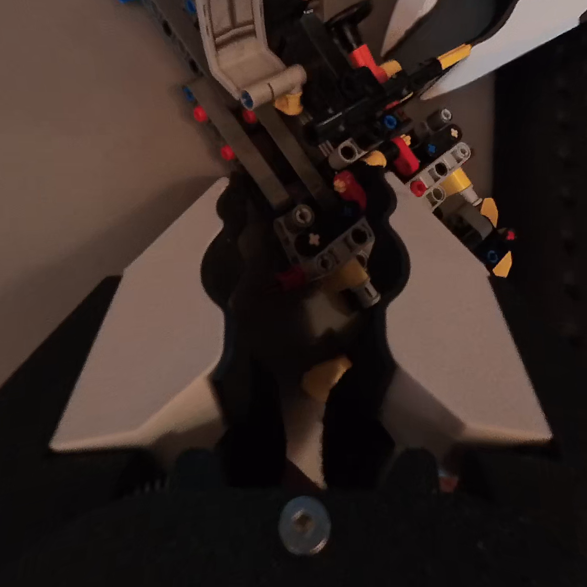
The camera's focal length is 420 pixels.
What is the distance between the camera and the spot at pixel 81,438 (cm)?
I'd say 6.8 cm.
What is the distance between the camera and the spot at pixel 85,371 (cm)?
Around 7.7 cm.
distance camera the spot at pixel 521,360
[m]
About 0.076 m.
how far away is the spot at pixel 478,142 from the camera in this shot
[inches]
It's roughly 7.9 in from the lens.
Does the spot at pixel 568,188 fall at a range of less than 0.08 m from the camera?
Nope
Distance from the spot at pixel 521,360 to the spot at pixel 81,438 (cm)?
Around 7.3 cm.
